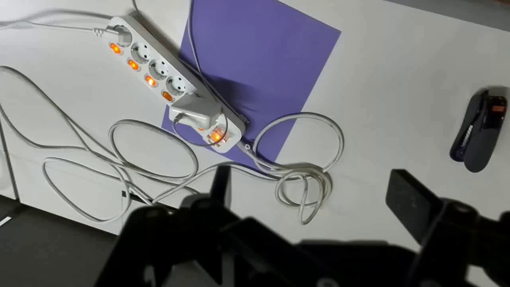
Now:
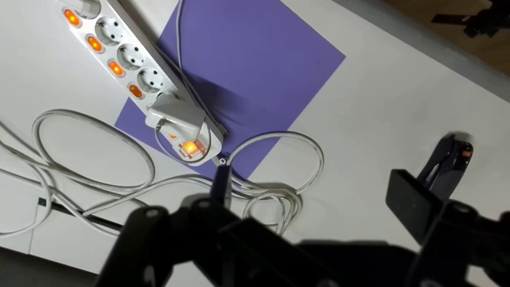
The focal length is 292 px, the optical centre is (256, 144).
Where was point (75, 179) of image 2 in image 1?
[142, 174]
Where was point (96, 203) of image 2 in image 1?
[160, 192]
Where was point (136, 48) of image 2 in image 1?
[162, 62]
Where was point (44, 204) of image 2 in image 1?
[125, 195]
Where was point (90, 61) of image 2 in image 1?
[136, 78]
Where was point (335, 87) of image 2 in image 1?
[338, 63]
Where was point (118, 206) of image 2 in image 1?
[175, 193]
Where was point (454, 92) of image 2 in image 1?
[473, 44]
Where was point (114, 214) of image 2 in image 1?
[173, 200]
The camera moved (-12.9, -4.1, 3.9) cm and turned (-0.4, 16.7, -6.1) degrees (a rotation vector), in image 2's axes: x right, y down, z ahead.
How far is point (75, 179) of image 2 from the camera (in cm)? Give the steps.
Same point in image 1: (142, 174)
Lens distortion: small
Without the rotation = (142, 174) rotated by (0.4, -16.7, 6.1) degrees = (25, 158)
Shift in x = 25 − 75 = -50 px
Pixels from centre = 25 − 256 = -231 px
Depth = (focal length × move right − pixels from centre × move ahead) / shift = (292 × (-12.9) − (-231) × 3.9) / (-50) = (-3766.8 − (-900.9)) / (-50) = -2865.9 / (-50) = 57.3 cm
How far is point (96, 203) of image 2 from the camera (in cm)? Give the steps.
Same point in image 1: (160, 192)
Lens distortion: small
Without the rotation = (160, 192) rotated by (0.4, -16.7, 6.1) degrees = (47, 180)
Shift in x = 47 − 96 = -49 px
Pixels from centre = 47 − 256 = -209 px
Depth = (focal length × move right − pixels from centre × move ahead) / shift = (292 × (-12.9) − (-209) × 3.9) / (-49) = (-3766.8 − (-815.1)) / (-49) = -2951.7 / (-49) = 60.2 cm
